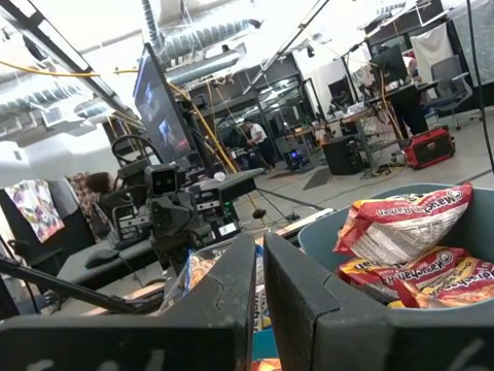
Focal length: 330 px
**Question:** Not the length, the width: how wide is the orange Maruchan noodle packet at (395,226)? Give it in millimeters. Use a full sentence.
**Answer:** The orange Maruchan noodle packet at (395,226) measures 71 mm across.

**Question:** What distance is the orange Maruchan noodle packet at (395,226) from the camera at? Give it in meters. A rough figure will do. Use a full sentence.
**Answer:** The depth of the orange Maruchan noodle packet at (395,226) is 0.35 m.

